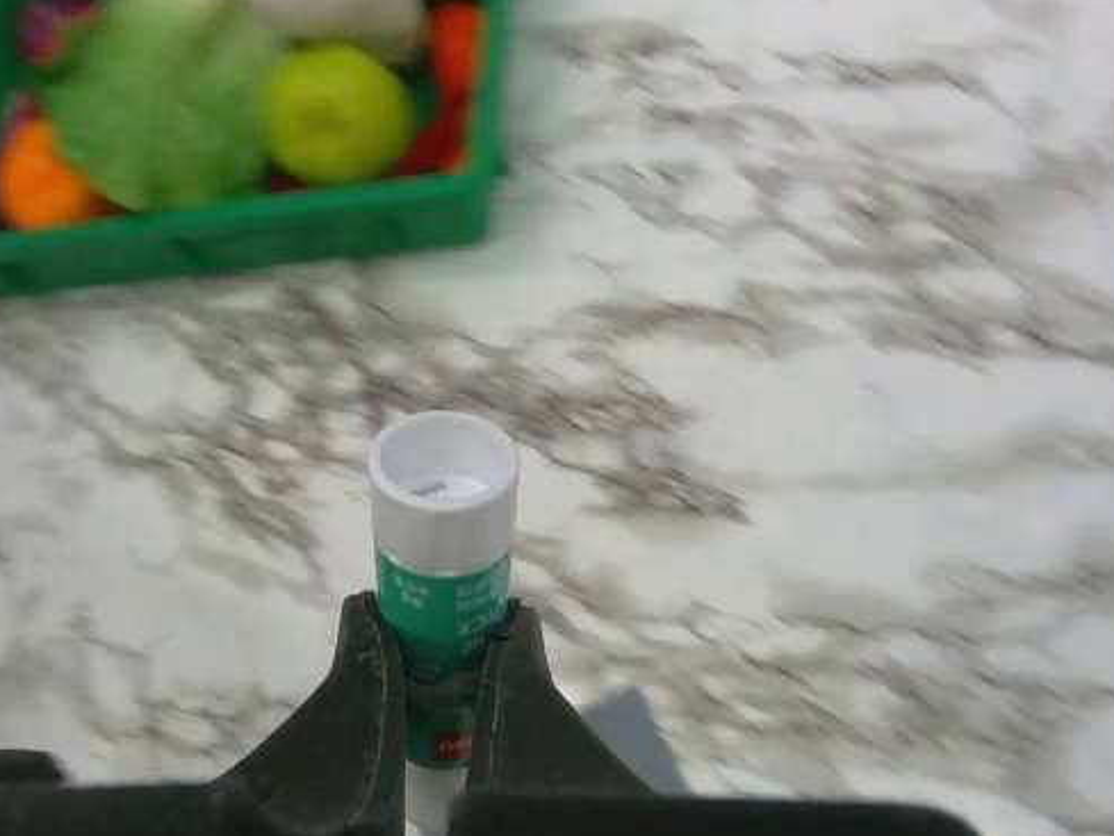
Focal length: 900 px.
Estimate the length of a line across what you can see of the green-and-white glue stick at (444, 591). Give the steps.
True size ≈ 1.8 cm
Edges: (379, 591), (506, 591)
Apparent size = 506 - 379 = 127 px
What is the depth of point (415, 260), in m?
0.461
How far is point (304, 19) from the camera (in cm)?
41.7
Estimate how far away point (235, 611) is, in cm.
42.4
